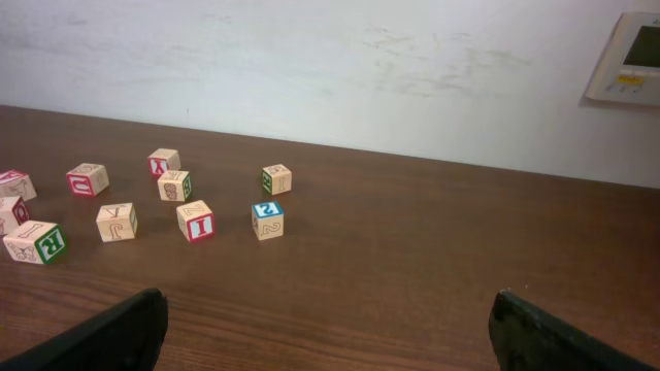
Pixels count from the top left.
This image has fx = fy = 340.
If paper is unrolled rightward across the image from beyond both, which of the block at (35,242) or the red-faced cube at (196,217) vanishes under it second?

the red-faced cube

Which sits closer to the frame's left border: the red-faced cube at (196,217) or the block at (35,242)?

the block

